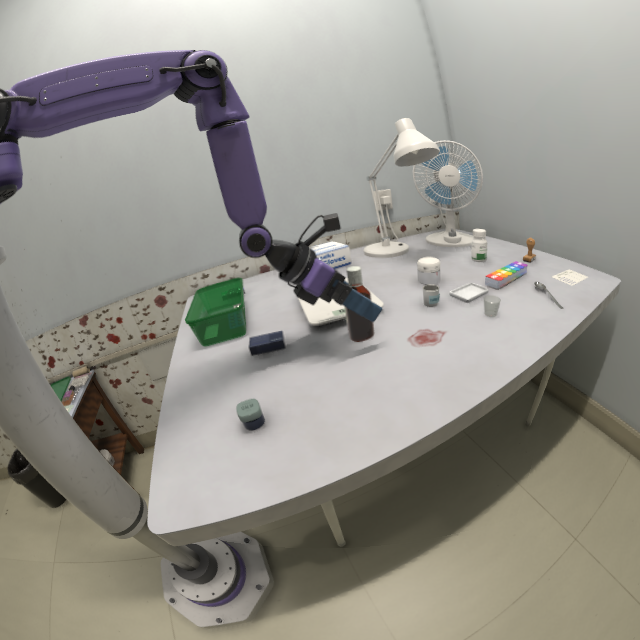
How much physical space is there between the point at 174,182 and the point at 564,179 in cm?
135.7

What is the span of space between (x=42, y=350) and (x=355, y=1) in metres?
1.95

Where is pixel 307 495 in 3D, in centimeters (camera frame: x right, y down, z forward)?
(-1.4, 19.9, 28.8)

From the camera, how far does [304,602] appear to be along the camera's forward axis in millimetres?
534

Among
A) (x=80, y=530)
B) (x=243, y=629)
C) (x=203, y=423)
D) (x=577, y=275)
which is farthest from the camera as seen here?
(x=80, y=530)

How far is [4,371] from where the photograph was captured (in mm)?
209

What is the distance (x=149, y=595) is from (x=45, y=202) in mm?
1369

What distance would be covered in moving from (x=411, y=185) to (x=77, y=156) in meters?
1.32

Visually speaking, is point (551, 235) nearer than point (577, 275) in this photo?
No

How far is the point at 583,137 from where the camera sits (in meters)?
0.54

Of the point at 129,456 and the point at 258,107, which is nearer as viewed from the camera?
the point at 258,107

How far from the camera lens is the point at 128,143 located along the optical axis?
2.273ft

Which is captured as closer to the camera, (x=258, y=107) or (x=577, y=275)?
(x=577, y=275)

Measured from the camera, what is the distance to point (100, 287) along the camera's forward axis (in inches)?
32.95

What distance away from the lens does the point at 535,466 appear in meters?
0.74

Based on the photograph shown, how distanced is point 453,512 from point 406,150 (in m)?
1.07

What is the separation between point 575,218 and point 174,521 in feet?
4.30

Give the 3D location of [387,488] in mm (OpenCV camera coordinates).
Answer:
(227, 567, 848)

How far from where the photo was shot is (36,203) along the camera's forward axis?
61.6cm

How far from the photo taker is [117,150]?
68.6 centimetres

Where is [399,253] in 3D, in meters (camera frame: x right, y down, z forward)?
(0.276, -0.231, 0.966)

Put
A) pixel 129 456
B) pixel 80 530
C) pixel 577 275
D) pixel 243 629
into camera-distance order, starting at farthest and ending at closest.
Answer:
pixel 129 456 → pixel 80 530 → pixel 577 275 → pixel 243 629

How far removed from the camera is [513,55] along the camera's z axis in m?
0.58
